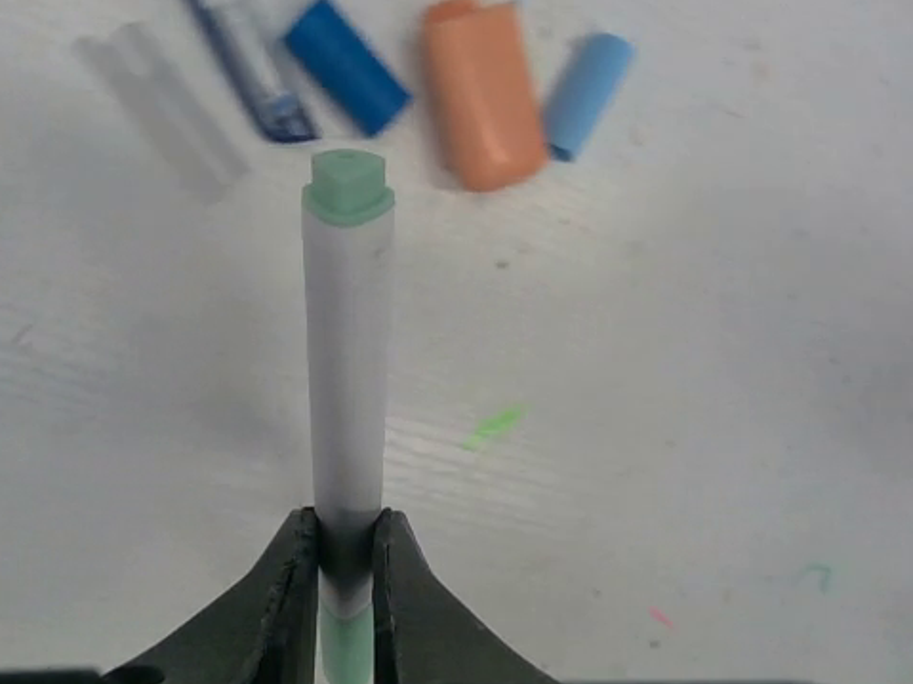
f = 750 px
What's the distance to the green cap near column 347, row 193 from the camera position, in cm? 9.8cm
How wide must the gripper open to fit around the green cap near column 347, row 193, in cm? 1.1cm
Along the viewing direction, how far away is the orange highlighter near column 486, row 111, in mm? 173mm
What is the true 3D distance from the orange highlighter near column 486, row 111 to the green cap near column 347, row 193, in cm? 8.9cm
